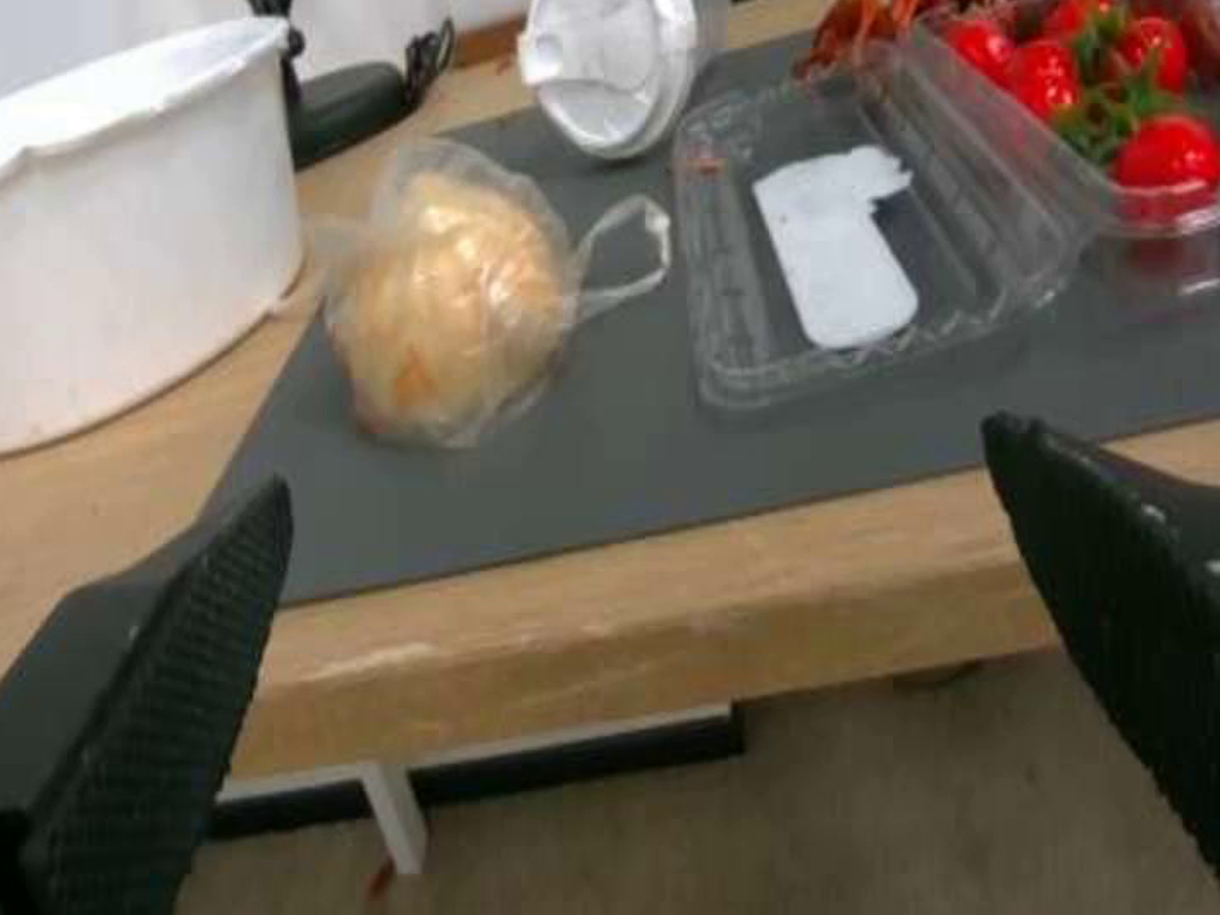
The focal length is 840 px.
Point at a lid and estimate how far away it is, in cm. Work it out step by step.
Position in the image: (604, 45)
Endpoints: (531, 8), (694, 63)
Size in the image = sqrt((694 - 531)^2 + (63 - 8)^2) = 172 px
Actual size ≈ 8.6 cm
Distance from the camera = focal length * actual size / size in the image = 840 * 8.6 / 172 = 42.0 cm
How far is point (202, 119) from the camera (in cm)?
35.1
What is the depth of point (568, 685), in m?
0.205
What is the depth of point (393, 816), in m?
1.159
